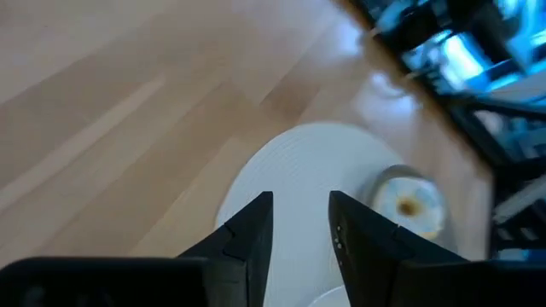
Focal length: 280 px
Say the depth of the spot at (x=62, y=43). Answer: It's about 23.1 cm away.
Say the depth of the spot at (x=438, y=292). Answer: It's about 4.5 cm away.
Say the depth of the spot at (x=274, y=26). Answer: It's about 37.4 cm away.
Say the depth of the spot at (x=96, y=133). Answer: It's about 22.5 cm away.
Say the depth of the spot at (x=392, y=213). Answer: It's about 33.4 cm away.
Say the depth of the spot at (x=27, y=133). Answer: It's about 20.2 cm away.
